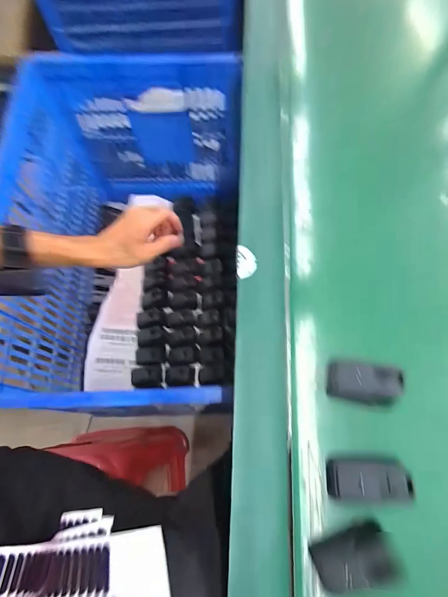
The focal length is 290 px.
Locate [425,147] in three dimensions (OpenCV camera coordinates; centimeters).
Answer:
(75.8, -52.9, 116.5)

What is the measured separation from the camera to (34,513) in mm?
339

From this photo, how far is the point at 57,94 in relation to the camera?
74.7 centimetres

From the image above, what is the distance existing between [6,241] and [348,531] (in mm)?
508

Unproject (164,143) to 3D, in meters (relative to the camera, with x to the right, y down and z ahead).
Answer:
(-0.143, -0.369, 0.838)

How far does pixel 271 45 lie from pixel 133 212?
0.462 m

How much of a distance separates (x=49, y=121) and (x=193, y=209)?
0.369 meters

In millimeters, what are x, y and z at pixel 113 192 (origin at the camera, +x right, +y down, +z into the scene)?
(-320, -287, 960)

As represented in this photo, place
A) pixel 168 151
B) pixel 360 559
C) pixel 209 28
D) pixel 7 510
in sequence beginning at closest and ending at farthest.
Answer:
pixel 360 559 → pixel 7 510 → pixel 168 151 → pixel 209 28

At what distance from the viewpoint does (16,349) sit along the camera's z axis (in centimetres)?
53.5

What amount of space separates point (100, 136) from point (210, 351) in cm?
60.1

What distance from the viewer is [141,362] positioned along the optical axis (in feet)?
2.158

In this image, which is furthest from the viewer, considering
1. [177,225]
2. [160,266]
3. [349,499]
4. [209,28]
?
[209,28]

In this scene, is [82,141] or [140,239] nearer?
[140,239]

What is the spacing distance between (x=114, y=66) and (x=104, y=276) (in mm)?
426

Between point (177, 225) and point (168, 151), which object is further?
point (168, 151)

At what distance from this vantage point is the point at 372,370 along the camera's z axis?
0.845 feet

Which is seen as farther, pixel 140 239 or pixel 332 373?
pixel 140 239

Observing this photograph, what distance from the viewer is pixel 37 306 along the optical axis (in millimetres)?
595

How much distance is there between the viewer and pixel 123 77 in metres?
0.717

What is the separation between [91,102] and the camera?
0.755 metres

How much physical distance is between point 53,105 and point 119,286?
16.10 inches

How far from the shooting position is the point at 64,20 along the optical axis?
1.139 metres
